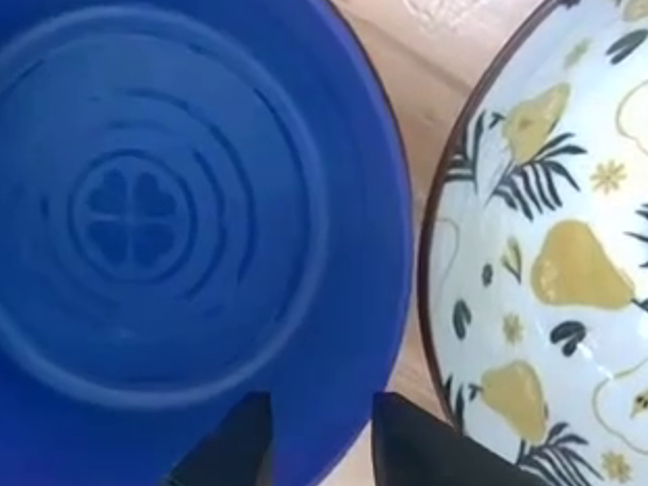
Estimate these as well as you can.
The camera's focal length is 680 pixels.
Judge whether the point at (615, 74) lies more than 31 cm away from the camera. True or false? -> False
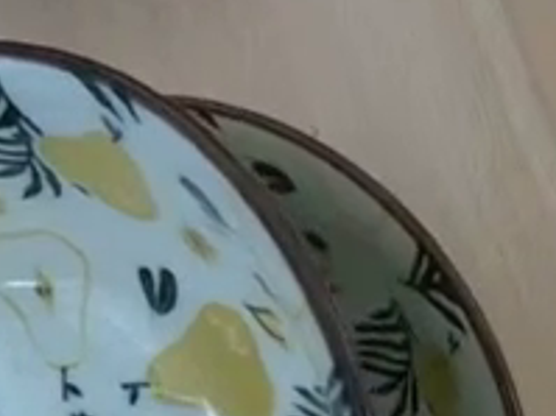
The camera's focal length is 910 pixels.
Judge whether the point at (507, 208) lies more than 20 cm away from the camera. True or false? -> False
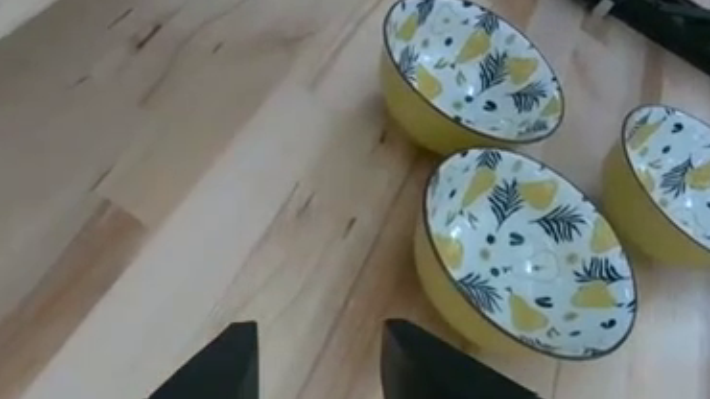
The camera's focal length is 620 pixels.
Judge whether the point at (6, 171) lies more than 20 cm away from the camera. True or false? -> True
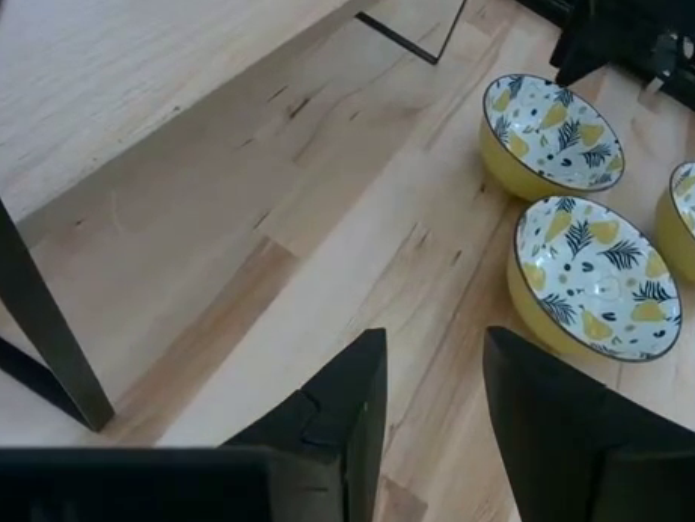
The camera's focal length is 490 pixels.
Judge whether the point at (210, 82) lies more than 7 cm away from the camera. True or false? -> True
